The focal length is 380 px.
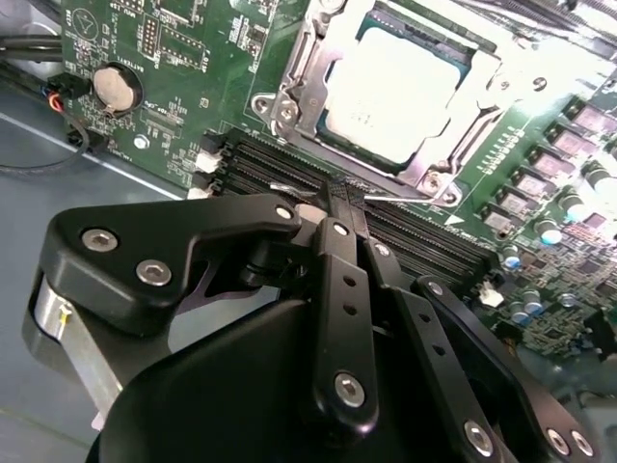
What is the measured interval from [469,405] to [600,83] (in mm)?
130

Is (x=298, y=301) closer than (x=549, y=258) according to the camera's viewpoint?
Yes

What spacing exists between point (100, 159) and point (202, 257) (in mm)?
144

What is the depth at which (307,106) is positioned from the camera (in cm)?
15.7

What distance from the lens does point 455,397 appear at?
0.071m

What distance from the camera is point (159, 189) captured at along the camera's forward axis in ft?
0.658

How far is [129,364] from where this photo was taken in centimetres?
6.4

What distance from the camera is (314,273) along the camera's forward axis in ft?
0.314

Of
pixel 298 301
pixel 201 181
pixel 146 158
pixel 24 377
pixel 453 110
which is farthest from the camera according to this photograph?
pixel 146 158

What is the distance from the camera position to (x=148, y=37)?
162 millimetres

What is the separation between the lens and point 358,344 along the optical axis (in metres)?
0.073

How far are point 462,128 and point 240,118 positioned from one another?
0.312ft

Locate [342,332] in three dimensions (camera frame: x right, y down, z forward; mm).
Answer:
(7, 20, 74)

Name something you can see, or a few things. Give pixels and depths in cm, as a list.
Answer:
- cpu [400, 93]: 14.5 cm

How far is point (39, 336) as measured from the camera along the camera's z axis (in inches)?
2.97

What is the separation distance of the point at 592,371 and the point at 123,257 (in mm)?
229

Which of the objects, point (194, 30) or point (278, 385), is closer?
point (278, 385)

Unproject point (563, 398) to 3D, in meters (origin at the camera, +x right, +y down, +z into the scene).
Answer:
(0.120, 0.079, 0.176)
